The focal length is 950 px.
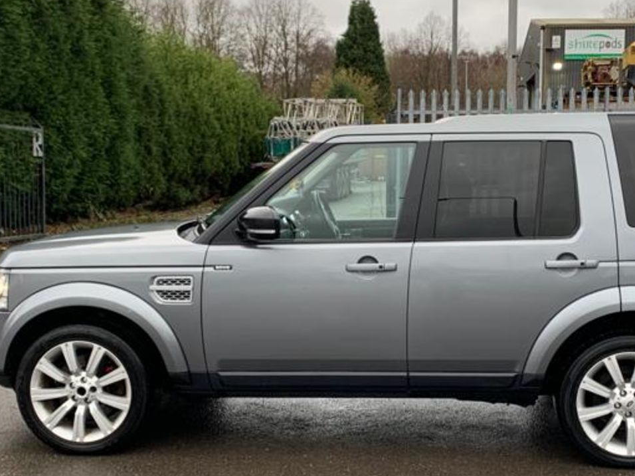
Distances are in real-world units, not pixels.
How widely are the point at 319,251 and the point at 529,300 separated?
115cm

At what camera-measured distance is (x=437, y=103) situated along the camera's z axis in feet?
46.5

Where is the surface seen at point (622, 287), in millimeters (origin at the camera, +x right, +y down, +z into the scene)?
(1603, 259, 4888)

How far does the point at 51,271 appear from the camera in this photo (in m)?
5.40

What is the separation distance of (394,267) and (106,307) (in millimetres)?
1578

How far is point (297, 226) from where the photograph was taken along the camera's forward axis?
5247mm

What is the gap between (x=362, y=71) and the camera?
62872 mm

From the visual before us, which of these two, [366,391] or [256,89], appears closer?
[366,391]

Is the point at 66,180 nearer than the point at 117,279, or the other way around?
the point at 117,279

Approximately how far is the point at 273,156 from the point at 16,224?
16.0 m

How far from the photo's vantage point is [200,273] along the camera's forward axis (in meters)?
5.21

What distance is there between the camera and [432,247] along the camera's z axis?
5034 millimetres

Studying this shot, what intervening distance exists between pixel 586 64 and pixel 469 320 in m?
19.1

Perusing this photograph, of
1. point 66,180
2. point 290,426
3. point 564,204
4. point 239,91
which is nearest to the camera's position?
point 564,204

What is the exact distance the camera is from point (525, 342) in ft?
16.3

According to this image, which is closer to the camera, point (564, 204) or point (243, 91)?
point (564, 204)

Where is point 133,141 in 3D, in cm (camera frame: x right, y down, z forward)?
(-375, -198, 2018)

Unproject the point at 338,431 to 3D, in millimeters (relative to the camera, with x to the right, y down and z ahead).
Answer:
(130, 1201, 5879)

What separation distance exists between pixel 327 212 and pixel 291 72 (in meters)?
59.0

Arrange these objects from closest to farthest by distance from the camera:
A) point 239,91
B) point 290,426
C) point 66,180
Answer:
1. point 290,426
2. point 66,180
3. point 239,91

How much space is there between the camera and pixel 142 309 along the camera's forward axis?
5267mm

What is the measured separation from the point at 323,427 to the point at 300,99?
31823mm

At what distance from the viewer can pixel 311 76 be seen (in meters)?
63.5
